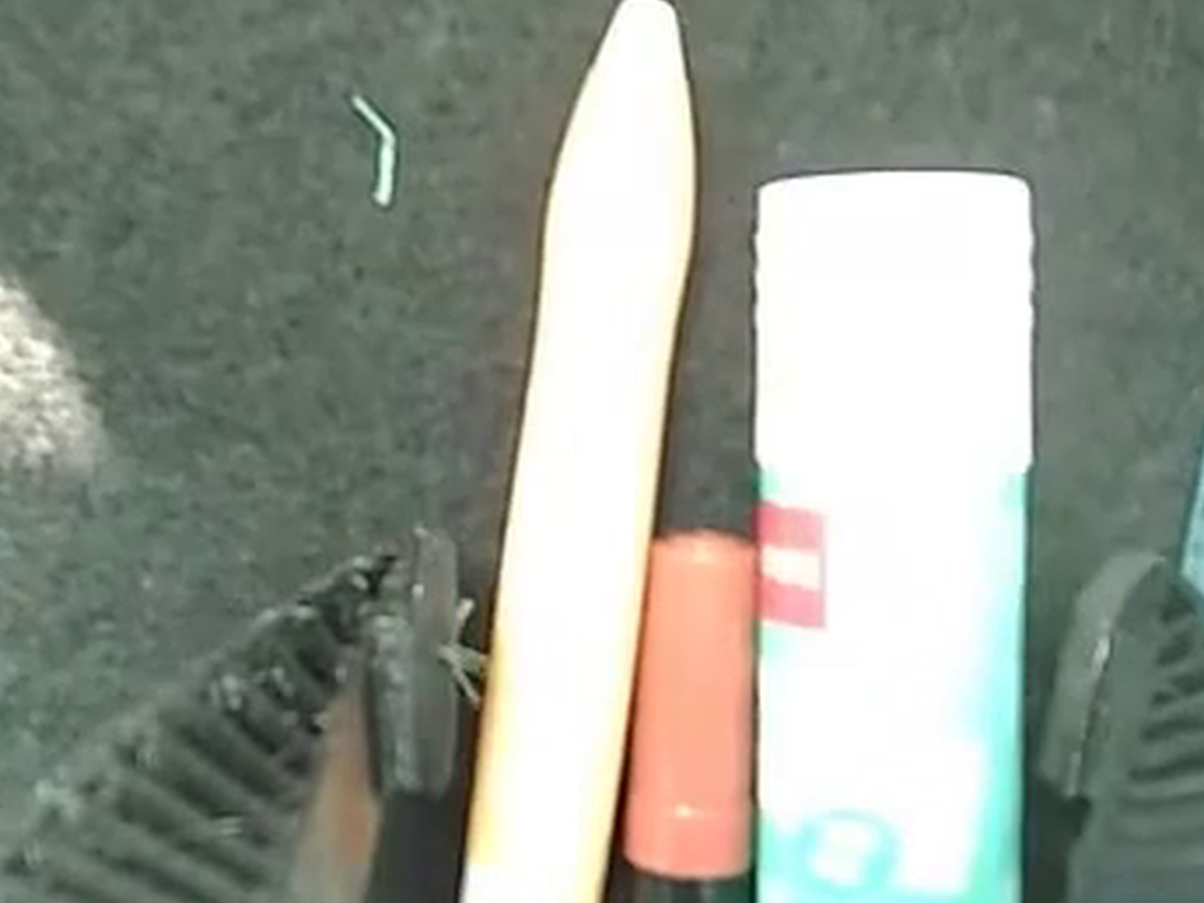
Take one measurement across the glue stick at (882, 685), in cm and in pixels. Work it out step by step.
Physical size ≈ 1.8 cm
Endpoints: (759, 685), (1015, 686)
Apparent size = √((1015 - 759)² + (686 - 685)²) = 256 px
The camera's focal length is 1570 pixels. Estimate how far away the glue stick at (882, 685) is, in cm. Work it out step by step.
Depth = focal length × physical size / apparent size = 1570 × 1.8 / 256 = 11.0 cm
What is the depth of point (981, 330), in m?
0.114
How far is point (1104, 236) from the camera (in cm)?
13.8
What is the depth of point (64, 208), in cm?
13.8
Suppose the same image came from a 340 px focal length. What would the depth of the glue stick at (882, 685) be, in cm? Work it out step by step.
Depth = focal length × physical size / apparent size = 340 × 1.8 / 256 = 2.4 cm
